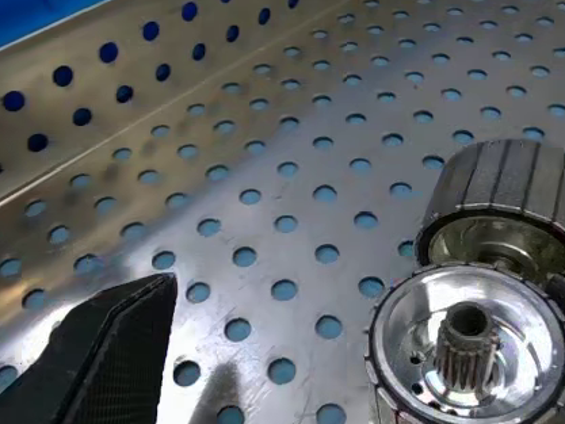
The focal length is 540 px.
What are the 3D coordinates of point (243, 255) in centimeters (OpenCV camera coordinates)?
(-1.0, 1.1, 13.6)

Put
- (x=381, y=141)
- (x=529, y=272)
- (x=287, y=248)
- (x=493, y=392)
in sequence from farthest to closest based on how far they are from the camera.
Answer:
(x=381, y=141) > (x=287, y=248) > (x=529, y=272) > (x=493, y=392)

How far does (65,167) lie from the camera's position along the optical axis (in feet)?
0.532

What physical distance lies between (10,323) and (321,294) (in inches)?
2.95

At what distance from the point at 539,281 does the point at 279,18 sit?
0.137 metres

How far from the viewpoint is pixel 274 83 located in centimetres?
18.3

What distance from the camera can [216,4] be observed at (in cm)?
17.5

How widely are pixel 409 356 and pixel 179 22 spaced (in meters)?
0.128

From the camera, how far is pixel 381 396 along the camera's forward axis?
0.084m

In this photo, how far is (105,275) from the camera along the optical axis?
0.440 ft

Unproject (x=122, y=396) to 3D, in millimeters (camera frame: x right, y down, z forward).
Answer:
(-22, 26, 73)

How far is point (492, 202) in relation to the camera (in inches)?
3.97

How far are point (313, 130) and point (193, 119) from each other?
0.040 m

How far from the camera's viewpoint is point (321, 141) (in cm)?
16.3

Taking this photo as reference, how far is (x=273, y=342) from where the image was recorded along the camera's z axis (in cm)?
11.7

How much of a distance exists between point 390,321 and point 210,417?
4.4 centimetres

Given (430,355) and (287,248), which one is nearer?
(430,355)

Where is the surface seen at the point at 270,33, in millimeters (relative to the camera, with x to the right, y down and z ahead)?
(-4, -66, 198)

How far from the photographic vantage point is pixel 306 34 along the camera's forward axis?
0.202 m

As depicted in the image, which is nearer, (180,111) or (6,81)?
(6,81)

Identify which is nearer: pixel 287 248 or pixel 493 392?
pixel 493 392

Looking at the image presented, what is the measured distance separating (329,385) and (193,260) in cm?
4.8

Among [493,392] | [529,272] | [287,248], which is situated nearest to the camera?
[493,392]
